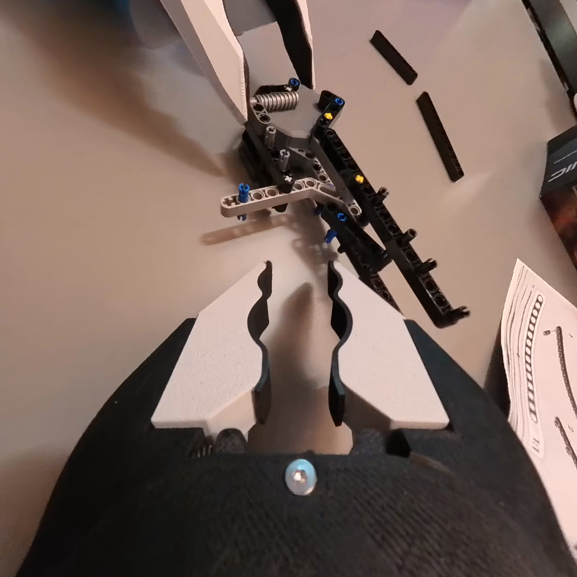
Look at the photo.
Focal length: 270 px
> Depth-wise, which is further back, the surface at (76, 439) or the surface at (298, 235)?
the surface at (298, 235)
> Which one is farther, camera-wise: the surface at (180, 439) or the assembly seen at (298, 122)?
the assembly seen at (298, 122)
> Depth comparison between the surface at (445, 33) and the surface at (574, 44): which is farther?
the surface at (574, 44)
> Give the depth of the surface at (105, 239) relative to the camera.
14.4cm
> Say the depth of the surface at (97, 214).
14.6cm
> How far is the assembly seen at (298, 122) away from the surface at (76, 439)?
19.1cm
